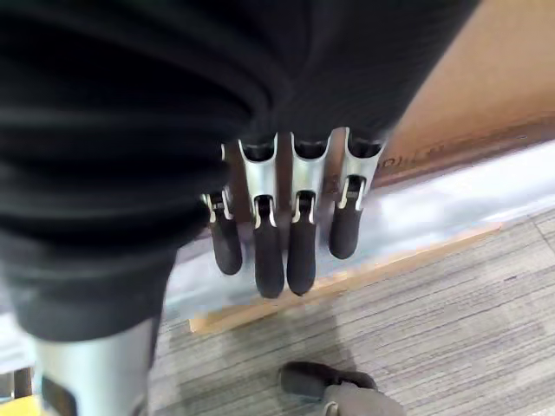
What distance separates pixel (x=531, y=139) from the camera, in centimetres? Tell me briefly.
Depth: 10.5 centimeters.
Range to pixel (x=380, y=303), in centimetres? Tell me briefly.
About 67.8 centimeters from the camera.
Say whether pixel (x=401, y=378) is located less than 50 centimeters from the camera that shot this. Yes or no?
no
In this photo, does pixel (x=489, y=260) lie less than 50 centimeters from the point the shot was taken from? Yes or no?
no
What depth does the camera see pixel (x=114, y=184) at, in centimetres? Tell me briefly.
Roughly 5.4 centimeters.
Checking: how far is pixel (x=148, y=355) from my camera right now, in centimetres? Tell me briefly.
Roughly 7.5 centimeters.
